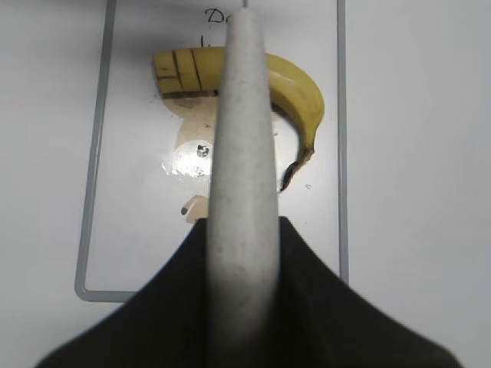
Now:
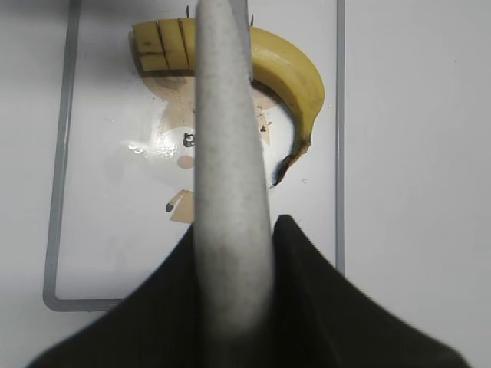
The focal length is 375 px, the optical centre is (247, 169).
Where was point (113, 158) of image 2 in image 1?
[137, 167]
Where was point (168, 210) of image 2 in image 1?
[183, 213]
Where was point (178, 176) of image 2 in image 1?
[192, 183]
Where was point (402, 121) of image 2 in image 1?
[403, 130]
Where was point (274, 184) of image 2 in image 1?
[280, 189]
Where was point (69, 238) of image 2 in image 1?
[98, 237]
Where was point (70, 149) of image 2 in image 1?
[101, 160]
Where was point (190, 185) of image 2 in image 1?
[204, 191]
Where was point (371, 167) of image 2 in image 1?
[374, 174]
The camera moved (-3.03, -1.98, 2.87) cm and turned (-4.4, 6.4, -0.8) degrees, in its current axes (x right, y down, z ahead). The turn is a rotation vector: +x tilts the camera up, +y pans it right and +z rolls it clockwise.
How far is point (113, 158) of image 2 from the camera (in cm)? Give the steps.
Match in image 1: (137, 167)
Lens distortion: small
With the camera's turn undone = (137, 167) rotated by (4.4, -6.4, 0.8) degrees = (89, 136)
Parallax in x = 89 − 113 = -24 px
Pixels from centre = 89 − 247 = -158 px
Depth = (focal length × move right − pixels from centre × move ahead) ÷ parallax = (375 × (-3.03) − (-158) × 2.87) ÷ (-24) = (-1136.25 − (-453.46)) ÷ (-24) = -682.79 ÷ (-24) = 28.4 cm
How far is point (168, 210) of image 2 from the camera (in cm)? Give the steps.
Match in image 1: (183, 213)
Lens distortion: small
With the camera's turn undone = (183, 213) rotated by (4.4, -6.4, 0.8) degrees = (139, 184)
Parallax in x = 139 − 168 = -29 px
Pixels from centre = 139 − 247 = -108 px
Depth = (focal length × move right − pixels from centre × move ahead) ÷ parallax = (375 × (-3.03) − (-108) × 2.87) ÷ (-29) = (-1136.25 − (-309.96)) ÷ (-29) = -826.29 ÷ (-29) = 28.5 cm
